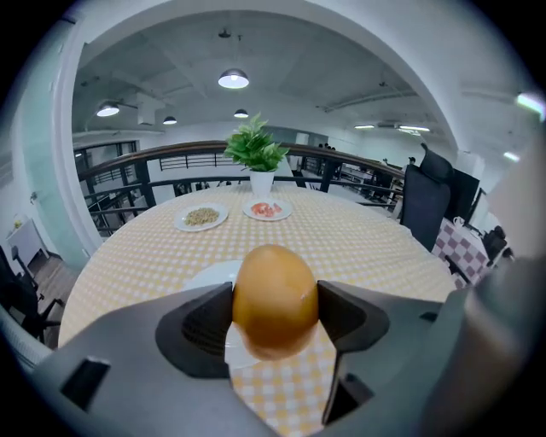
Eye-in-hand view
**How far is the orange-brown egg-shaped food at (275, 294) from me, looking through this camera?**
0.069 m

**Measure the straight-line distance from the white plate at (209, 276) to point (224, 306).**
0.136 m

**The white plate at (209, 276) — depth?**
0.186 m

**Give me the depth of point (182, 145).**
0.630 m

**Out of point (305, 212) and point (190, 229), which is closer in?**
point (190, 229)

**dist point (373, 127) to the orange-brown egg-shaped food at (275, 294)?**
7.561 m

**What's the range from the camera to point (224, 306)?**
0.074 m

